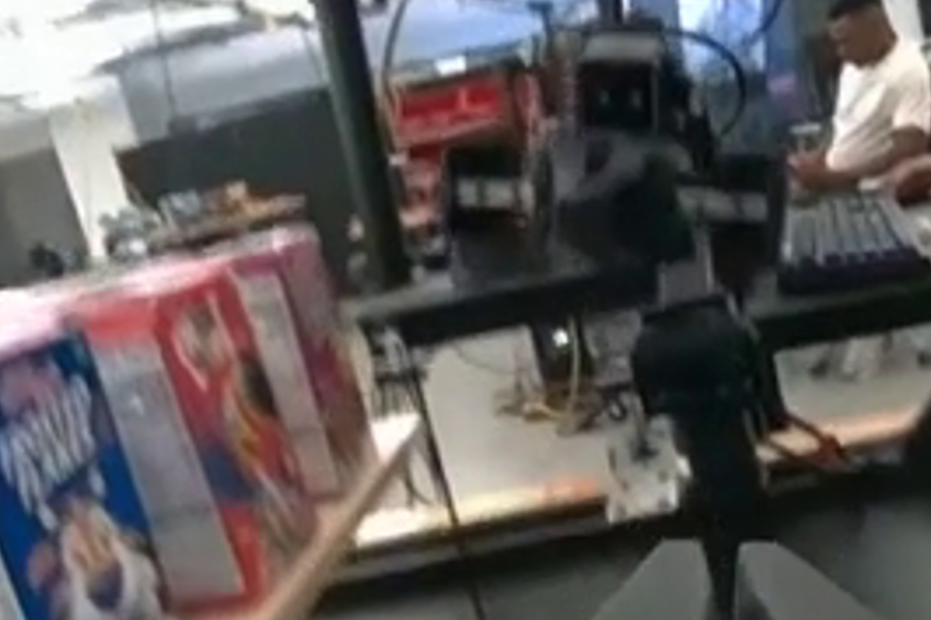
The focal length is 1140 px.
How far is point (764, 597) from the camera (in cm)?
9.0
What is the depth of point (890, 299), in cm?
114.6
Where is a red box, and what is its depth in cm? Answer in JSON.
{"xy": [162, 317], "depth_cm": 39.6}
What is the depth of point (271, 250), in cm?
50.7
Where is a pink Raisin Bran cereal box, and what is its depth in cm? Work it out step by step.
Location: (278, 271)
Endpoints: (266, 236), (349, 486)
Size in pixels = √((349 - 266)² + (486 - 236)²) = 263 px
Real size ≈ 12.1 cm
Depth = focal length · real size / size in pixels = 1140 · 12.1 / 263 = 52.4 cm
